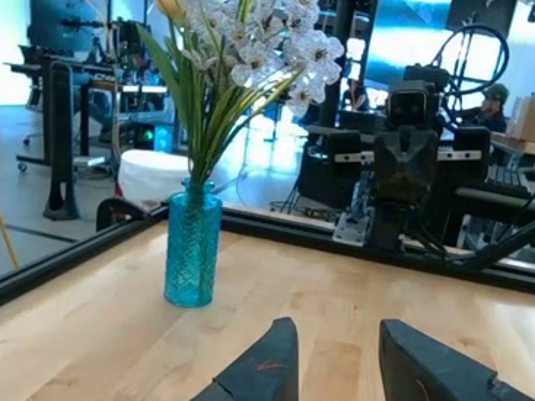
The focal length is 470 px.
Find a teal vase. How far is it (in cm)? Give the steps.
Location: (194, 219)
Edge pixels: (168, 242), (218, 245)
Size in pixels = √((218 - 168)² + (245 - 242)²) = 50 px
True size ≈ 5.2 cm
Depth = focal length · true size / size in pixels = 470 · 5.2 / 50 = 48.9 cm
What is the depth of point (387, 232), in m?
0.760
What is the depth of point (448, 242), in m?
1.272
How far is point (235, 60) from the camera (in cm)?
40.7
